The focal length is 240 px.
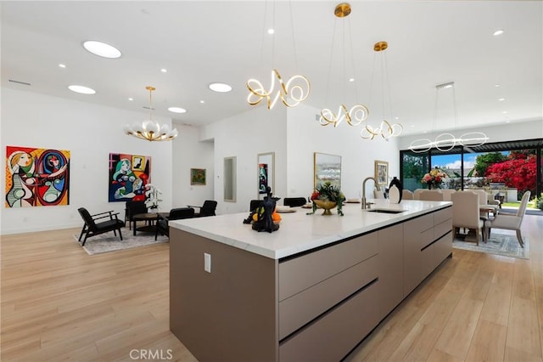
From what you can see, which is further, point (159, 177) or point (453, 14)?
point (159, 177)

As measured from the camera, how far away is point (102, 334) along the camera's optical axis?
2064mm

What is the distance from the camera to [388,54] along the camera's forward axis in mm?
4082

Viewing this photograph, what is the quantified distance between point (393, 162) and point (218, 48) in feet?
33.0

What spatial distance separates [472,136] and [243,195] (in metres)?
9.52

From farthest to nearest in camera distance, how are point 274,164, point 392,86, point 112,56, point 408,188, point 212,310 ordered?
point 408,188, point 274,164, point 392,86, point 112,56, point 212,310

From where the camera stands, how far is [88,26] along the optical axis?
132 inches

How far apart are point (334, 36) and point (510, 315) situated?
12.6 feet

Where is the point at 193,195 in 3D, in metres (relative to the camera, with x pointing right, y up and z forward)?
(-3.09, -0.56, 9.69)

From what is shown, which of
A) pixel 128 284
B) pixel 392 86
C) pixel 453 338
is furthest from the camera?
pixel 392 86

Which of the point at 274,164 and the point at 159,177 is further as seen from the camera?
the point at 159,177

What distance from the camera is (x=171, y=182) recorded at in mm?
8383

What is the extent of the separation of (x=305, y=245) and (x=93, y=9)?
3822 mm

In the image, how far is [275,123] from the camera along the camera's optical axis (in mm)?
6539

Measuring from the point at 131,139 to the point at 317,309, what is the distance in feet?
25.8

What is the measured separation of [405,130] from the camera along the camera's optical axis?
10367mm

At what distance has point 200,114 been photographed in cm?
778

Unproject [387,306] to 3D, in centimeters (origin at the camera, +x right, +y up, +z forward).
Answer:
(103, -111, 216)

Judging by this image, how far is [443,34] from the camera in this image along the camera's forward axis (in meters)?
3.50

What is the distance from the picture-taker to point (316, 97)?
6.20 meters

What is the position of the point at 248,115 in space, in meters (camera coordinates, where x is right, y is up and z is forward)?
(-0.71, 1.97, 7.41)

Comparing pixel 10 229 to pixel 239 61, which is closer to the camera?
pixel 239 61

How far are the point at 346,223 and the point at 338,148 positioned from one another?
630 cm
